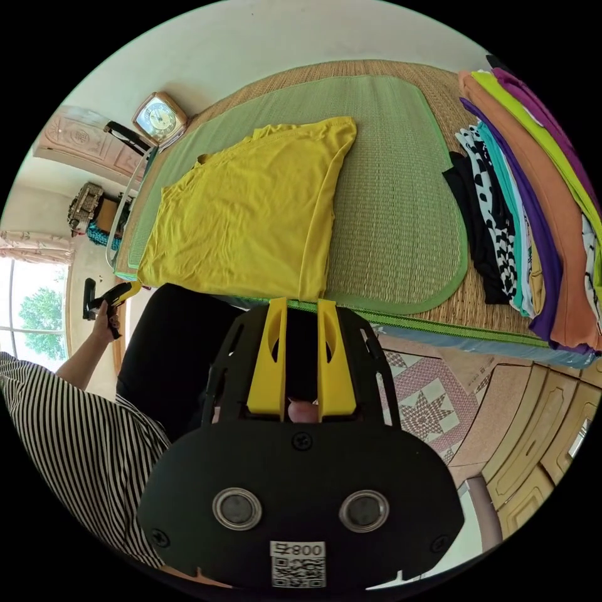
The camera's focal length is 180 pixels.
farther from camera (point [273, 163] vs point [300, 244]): Point [273, 163]
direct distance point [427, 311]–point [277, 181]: 308 millimeters
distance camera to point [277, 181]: 260 millimeters
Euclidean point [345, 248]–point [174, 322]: 332 millimeters
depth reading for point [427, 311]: 185 millimeters
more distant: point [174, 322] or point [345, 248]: Point [174, 322]
